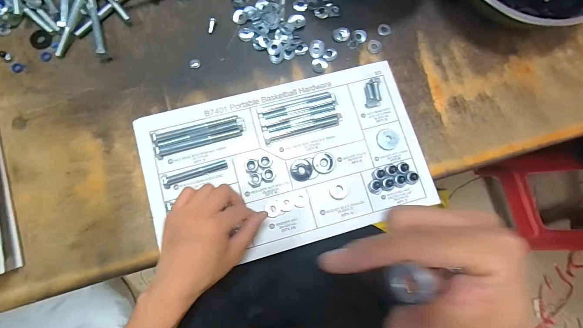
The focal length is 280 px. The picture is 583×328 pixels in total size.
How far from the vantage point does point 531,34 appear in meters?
0.434

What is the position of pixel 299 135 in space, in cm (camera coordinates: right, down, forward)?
(1.2, -4.2, 40.1)

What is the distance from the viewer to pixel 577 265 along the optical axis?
3.749 feet

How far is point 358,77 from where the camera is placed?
416 millimetres

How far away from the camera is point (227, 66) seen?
0.416 meters

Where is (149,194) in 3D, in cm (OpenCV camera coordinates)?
(-19.1, 4.1, 37.5)

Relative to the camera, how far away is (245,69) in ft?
1.361

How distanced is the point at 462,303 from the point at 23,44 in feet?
1.969

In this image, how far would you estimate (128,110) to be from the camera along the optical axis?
0.396 m

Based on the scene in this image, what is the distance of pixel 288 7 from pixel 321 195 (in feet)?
0.966

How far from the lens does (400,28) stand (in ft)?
1.427

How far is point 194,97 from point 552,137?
0.523 meters

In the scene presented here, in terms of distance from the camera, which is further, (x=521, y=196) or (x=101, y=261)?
(x=521, y=196)

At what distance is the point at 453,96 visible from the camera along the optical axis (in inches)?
16.50

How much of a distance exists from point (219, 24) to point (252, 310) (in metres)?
0.404

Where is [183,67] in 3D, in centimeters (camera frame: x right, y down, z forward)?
(-15.8, -14.2, 41.0)

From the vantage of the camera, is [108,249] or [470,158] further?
[470,158]

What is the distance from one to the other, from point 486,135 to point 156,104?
1.585 feet

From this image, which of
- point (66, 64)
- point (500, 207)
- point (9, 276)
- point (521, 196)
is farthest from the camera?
point (500, 207)

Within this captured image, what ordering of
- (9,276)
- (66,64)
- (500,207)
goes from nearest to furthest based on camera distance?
(9,276)
(66,64)
(500,207)

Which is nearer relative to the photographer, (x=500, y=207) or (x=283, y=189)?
(x=283, y=189)

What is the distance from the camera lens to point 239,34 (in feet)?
1.374

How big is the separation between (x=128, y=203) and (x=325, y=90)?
0.316 metres
